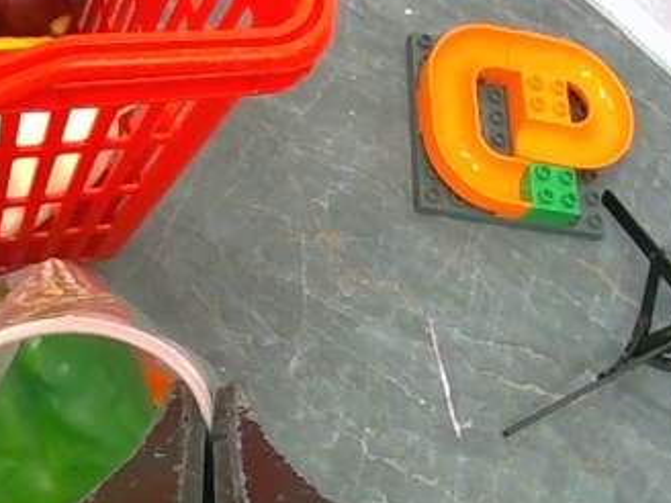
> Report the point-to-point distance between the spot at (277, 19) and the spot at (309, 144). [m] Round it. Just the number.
0.26
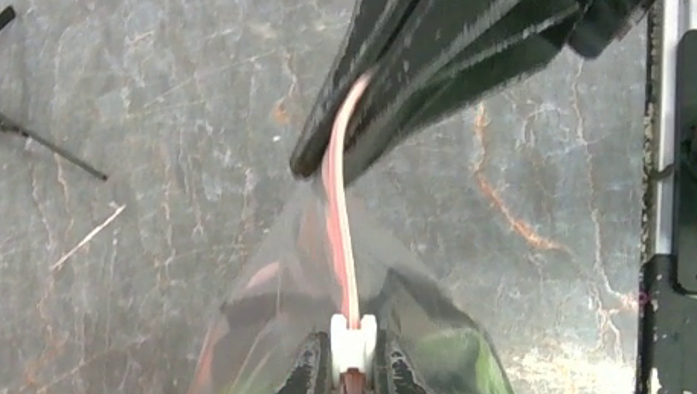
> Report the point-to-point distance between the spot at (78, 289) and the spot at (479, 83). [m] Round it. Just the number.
0.38
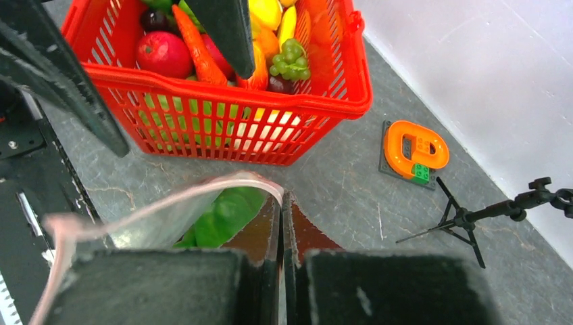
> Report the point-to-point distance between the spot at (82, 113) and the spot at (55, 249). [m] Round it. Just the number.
0.38
